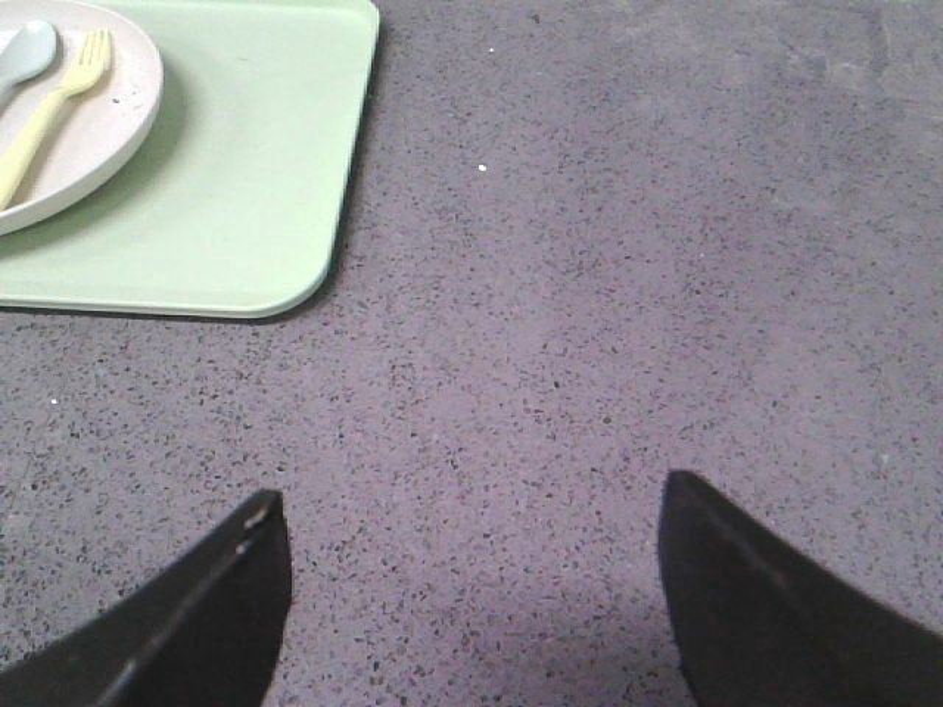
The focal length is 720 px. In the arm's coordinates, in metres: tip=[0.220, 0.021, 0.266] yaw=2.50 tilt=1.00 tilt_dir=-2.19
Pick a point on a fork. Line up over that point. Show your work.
Fork: at (93, 62)
Spot straight below the gripper: below the picture
Offset right in the picture ≈ -0.230 m
Offset up in the picture ≈ 0.348 m
Picture right, in the arm's axes = (cos(yaw), sin(yaw)) = (cos(2.50), sin(2.50)) = (-0.801, 0.598)
Picture up, in the arm's axes = (-sin(yaw), cos(yaw)) = (-0.598, -0.801)
Move = offset right × picture right + offset up × picture up = -0.230 × (-0.801, 0.598) + 0.348 × (-0.598, -0.801) = (-0.024, -0.416) m
Target = tip + move = (0.220, 0.021) + (-0.024, -0.416) = (0.196, -0.395) m
Length of the move = √((-0.024)² + (-0.416)²) = 0.417 m
Already lined up (within 0.02 m)? 0.417 ≥ 0.02, so no
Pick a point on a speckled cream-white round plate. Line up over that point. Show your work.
Speckled cream-white round plate: at (103, 125)
Spot straight below the gripper: below the picture
Offset right in the picture ≈ -0.213 m
Offset up in the picture ≈ 0.299 m
Picture right, in the arm's axes = (cos(yaw), sin(yaw)) = (cos(2.50), sin(2.50)) = (-0.801, 0.598)
Picture up, in the arm's axes = (-sin(yaw), cos(yaw)) = (-0.598, -0.801)
Move = offset right × picture right + offset up × picture up = -0.213 × (-0.801, 0.598) + 0.299 × (-0.598, -0.801) = (-0.008, -0.367) m
Target = tip + move = (0.220, 0.021) + (-0.008, -0.367) = (0.212, -0.346) m
Length of the move = √((-0.008)² + (-0.367)²) = 0.367 m
Already lined up (within 0.02 m)? 0.367 ≥ 0.02, so no
